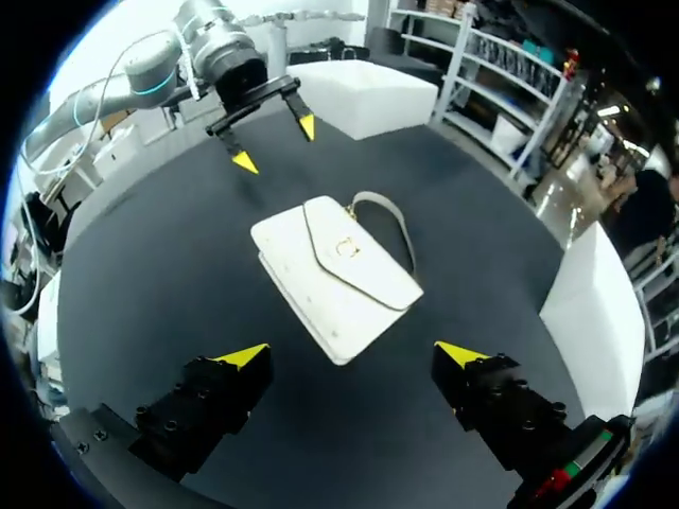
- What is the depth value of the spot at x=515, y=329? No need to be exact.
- 295mm
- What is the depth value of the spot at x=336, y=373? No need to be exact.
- 247mm
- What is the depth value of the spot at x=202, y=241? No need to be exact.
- 315mm
